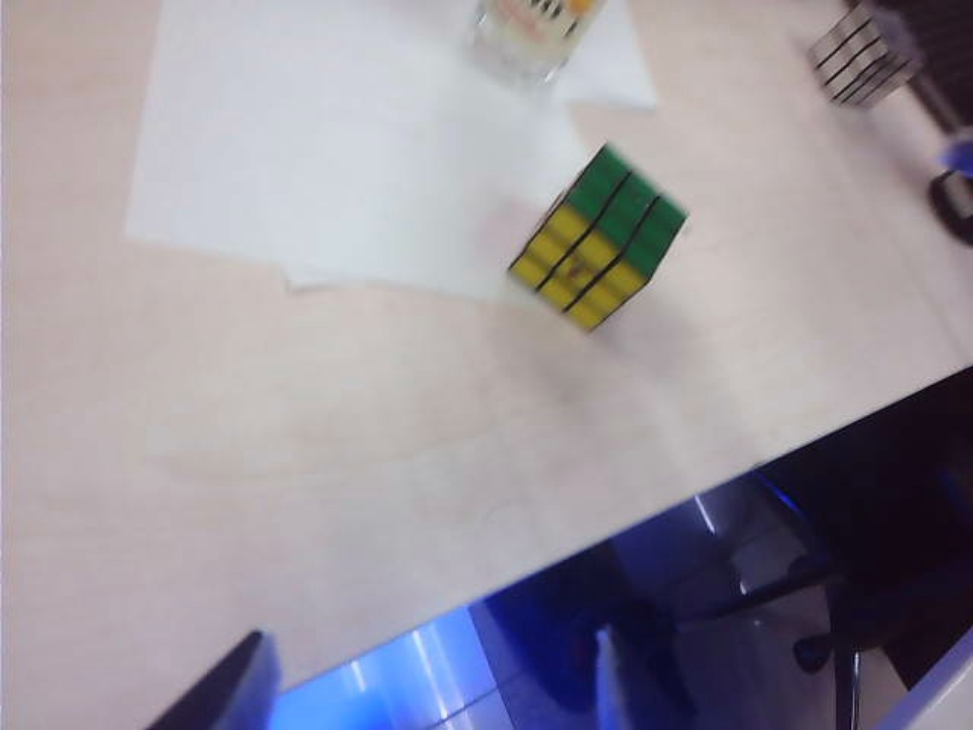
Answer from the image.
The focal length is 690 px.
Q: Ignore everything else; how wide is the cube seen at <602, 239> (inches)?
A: 3
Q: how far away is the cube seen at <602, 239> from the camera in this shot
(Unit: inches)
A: 13
